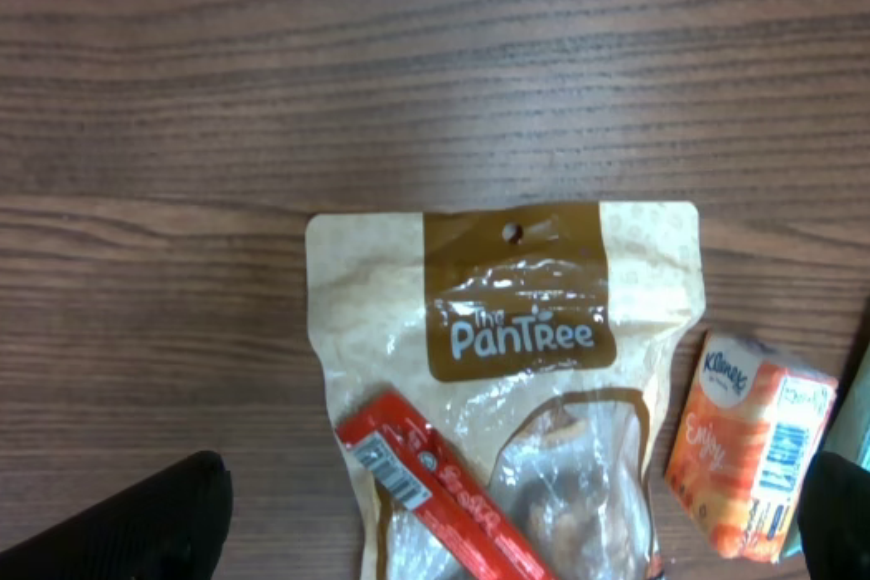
Sweeping your eyes across from the left edge, would the orange Kleenex tissue pack near <761, 398> be seen before or after the midpoint?
after
If I pad the canvas so the orange Kleenex tissue pack near <761, 398> ends up centred, which side needs no padding, left or right?
left
